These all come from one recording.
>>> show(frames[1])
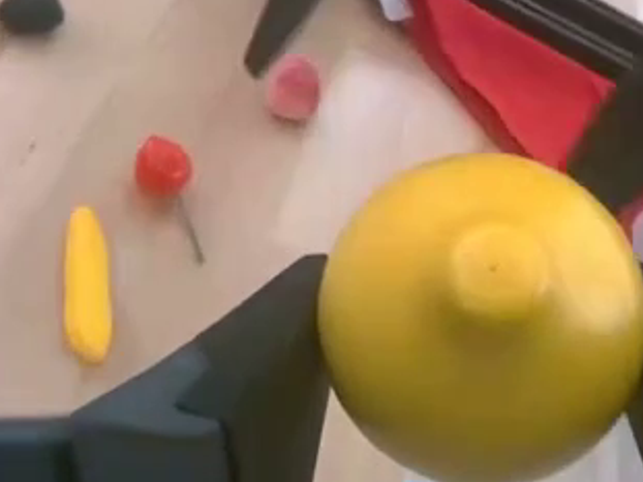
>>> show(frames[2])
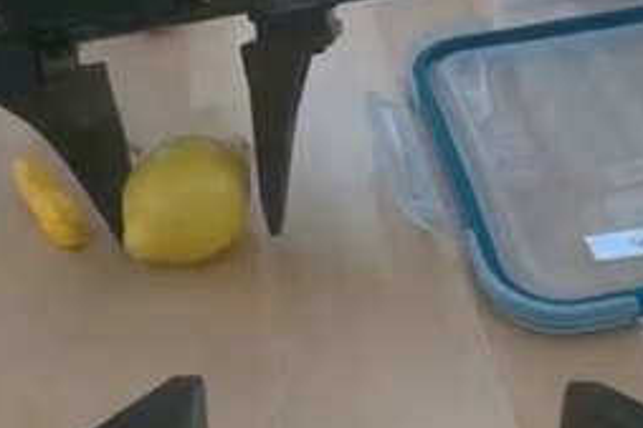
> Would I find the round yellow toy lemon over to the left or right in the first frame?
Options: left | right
right
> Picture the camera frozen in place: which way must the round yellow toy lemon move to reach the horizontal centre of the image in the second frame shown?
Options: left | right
right
